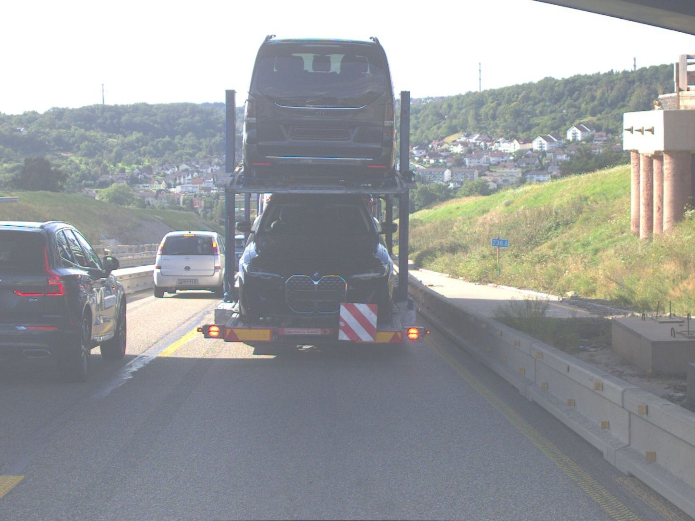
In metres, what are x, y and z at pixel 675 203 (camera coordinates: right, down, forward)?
(10.35, -1.78, 47.07)

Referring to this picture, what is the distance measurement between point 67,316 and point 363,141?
4.96 m

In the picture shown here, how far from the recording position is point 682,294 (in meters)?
29.6

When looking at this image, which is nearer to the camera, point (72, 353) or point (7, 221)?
point (72, 353)

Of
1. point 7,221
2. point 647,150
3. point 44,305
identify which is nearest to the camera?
point 44,305

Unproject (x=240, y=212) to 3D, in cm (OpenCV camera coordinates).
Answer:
(-147, -65, 2032)

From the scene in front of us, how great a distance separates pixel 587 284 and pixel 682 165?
8.73 meters

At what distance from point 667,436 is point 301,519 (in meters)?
2.32

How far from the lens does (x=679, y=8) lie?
19245 mm

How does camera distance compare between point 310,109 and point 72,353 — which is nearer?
point 72,353

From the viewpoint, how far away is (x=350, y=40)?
17.3 meters

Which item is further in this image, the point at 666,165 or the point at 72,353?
the point at 666,165

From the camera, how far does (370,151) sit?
17238 mm

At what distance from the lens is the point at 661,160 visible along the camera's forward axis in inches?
1916

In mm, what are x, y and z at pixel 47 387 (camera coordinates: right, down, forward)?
(-2867, 1206, 14209)

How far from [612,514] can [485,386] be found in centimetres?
658

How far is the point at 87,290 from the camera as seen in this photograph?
13.7 m

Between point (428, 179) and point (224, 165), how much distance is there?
2.59 meters

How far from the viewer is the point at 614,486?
906cm

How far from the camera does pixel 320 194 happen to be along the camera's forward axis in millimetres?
17646

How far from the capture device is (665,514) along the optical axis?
320 inches

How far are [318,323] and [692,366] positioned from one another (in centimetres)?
578

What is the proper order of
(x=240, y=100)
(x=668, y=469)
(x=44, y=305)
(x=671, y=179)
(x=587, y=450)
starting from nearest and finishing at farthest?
(x=668, y=469) → (x=587, y=450) → (x=44, y=305) → (x=240, y=100) → (x=671, y=179)
